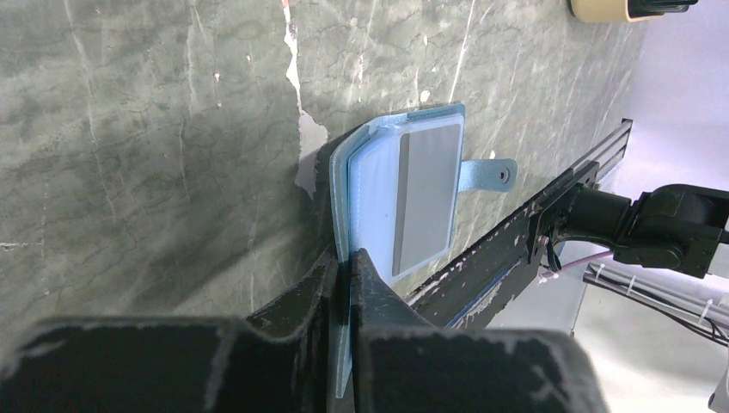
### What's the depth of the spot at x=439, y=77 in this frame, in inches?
8.3

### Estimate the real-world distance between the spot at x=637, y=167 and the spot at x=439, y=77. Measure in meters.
0.615

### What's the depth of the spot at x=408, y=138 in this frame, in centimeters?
18.9

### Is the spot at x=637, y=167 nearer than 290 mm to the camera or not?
No

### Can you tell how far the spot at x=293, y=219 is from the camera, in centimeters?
16.8

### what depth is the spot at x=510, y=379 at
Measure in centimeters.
3.1

